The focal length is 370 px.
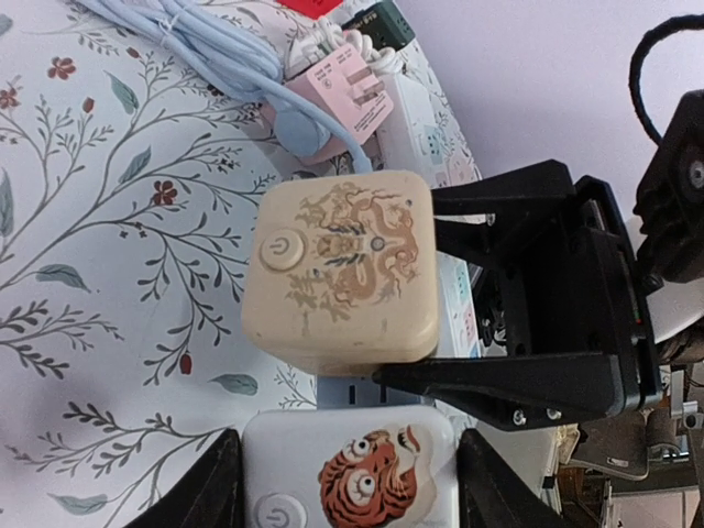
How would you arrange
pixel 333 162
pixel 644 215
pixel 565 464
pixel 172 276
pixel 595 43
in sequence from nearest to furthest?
pixel 644 215 → pixel 172 276 → pixel 333 162 → pixel 595 43 → pixel 565 464

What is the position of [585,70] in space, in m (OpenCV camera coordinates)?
(0.387, -0.307, 0.476)

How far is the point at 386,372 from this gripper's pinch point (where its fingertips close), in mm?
28

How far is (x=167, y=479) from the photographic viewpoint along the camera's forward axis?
15.0 centimetres

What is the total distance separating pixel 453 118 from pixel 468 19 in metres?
0.185

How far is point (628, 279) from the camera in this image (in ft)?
0.371

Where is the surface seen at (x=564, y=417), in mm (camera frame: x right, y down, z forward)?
(76, 55, 108)

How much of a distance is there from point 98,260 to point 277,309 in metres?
0.112

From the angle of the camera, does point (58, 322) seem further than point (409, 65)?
No

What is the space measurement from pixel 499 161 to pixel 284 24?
47.7 cm

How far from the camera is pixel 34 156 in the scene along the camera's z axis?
131 mm

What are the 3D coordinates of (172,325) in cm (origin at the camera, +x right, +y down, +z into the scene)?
(-9.0, 3.4, 17.4)

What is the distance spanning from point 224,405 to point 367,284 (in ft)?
0.439

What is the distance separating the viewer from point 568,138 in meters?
0.547

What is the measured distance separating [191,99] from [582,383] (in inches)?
9.71

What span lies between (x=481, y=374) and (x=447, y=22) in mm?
641

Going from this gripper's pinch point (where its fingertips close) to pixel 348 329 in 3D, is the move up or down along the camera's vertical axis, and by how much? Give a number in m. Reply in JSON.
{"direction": "up", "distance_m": 0.034}

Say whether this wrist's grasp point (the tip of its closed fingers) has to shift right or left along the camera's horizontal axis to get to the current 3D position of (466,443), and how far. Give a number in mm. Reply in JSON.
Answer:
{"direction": "right", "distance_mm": 31}

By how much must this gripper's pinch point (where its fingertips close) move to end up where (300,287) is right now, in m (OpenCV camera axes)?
(-0.013, -0.045, 0.010)

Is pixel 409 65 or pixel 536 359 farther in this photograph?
pixel 409 65

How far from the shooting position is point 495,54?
0.537 meters

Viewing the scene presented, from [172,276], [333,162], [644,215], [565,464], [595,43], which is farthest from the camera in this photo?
[565,464]

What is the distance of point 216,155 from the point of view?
21.6 cm

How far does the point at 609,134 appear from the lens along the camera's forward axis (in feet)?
1.663

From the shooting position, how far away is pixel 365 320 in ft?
0.316

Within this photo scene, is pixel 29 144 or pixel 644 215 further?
pixel 29 144

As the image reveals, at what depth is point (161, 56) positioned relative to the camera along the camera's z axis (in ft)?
0.637
